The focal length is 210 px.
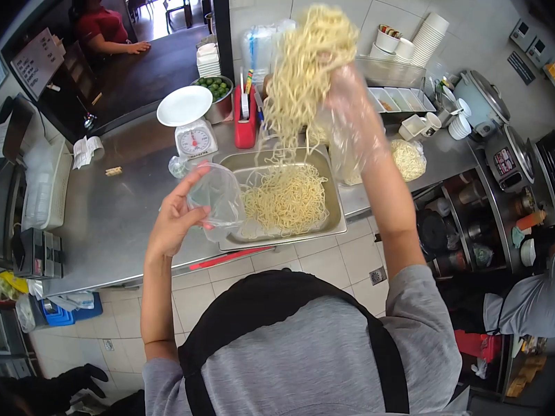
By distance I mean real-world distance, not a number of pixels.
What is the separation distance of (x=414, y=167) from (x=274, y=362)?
2.279 feet

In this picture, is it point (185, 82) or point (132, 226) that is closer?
point (132, 226)

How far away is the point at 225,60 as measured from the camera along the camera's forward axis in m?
0.584

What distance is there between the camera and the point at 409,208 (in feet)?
0.936

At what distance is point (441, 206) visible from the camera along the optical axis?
1.161 metres

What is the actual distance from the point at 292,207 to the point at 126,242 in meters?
0.510

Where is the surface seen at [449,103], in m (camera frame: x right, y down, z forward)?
(0.878, -0.548, 0.724)

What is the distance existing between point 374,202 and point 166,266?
331mm

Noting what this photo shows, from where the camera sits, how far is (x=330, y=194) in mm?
581

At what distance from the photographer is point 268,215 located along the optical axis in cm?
56.2

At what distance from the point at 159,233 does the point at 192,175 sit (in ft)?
0.318

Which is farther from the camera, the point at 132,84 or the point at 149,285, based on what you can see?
the point at 132,84

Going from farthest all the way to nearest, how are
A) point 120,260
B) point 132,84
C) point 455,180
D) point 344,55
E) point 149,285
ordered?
point 455,180 > point 132,84 > point 120,260 > point 149,285 > point 344,55

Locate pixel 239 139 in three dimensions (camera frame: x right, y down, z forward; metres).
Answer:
(-0.110, -0.199, 0.590)

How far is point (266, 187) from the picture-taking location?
0.586 metres

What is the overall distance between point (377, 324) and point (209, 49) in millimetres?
940

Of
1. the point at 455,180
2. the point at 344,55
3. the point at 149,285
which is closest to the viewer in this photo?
the point at 344,55

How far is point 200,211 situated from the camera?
0.283 meters

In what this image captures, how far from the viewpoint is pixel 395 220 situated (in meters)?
0.292

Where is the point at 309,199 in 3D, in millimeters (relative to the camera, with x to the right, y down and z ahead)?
(83, -22, 555)

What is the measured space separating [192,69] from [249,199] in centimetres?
63.1

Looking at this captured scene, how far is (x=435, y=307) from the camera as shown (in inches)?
6.88
